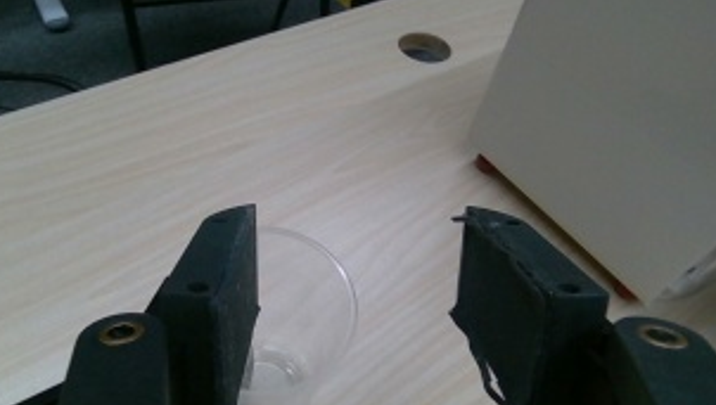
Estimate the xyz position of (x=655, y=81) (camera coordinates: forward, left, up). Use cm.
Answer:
(26.0, -14.2, 5.8)

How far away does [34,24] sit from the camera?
1464mm

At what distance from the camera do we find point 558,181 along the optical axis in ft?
1.073

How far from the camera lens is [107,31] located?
1.492 metres

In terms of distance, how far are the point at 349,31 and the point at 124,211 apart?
27.9cm

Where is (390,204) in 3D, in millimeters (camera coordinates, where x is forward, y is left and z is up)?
(352, -21, -2)

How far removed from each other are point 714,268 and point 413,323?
6.72 inches

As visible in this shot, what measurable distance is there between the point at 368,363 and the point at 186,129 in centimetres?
21.7

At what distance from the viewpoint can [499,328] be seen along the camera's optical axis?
0.091 meters

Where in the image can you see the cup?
(304,323)

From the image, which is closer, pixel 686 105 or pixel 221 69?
pixel 686 105

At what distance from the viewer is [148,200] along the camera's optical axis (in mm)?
323

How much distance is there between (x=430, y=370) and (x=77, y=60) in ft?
4.800

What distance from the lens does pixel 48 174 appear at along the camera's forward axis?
1.069ft

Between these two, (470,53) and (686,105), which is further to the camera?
(470,53)

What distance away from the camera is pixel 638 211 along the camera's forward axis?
0.290 m

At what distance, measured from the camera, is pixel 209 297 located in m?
0.072

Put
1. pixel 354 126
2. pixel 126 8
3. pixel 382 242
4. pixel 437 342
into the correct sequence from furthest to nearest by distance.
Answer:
pixel 126 8
pixel 354 126
pixel 382 242
pixel 437 342
